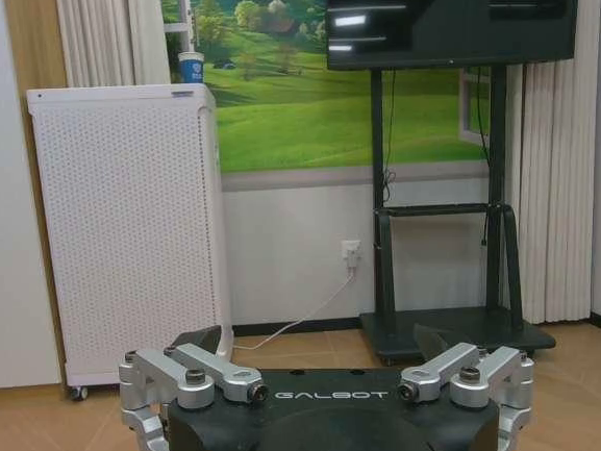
How far is the point at <345, 54> from me, looking through this camera? Report lengths in feet. -> 5.2 feet or so.
what depth is the point at <339, 140> at
Report lengths in feet. -> Around 6.1 feet.
How much distance separates the camera from the point at <510, 273>? Report lengths in feet. -> Looks like 5.5 feet.
Looking at this photo, what's the depth of the point at <546, 13>? Report lengths in feet. -> It's roughly 5.2 feet from the lens.
Check: the point at <109, 69> nearer than 4 feet to camera? Reply YES or NO. -> NO
Taking depth into account, what's the distance between the point at <597, 178> and the point at <109, 69>? Report lengths in feet. -> It comes to 6.9 feet.
Judging from the image, how far is the point at <510, 273> from the point at <339, 140>? Report lengths in feet. -> It's about 3.0 feet.
Under 10 feet from the camera, the point at <597, 178>? Reply YES or NO. -> YES
